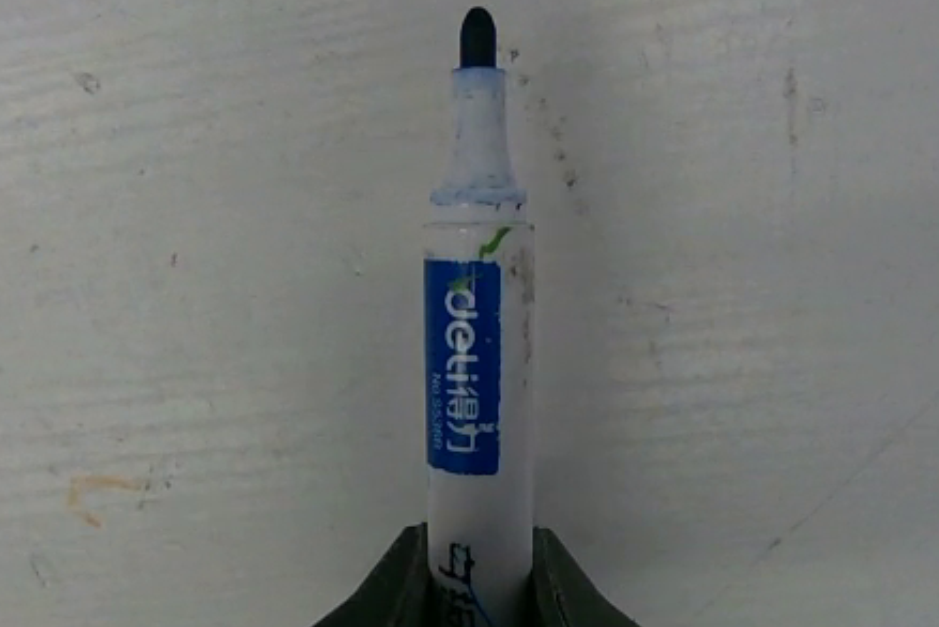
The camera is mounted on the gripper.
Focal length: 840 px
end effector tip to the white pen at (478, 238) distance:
6.0 cm
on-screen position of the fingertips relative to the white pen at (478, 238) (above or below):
below
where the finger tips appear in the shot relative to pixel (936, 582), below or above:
above
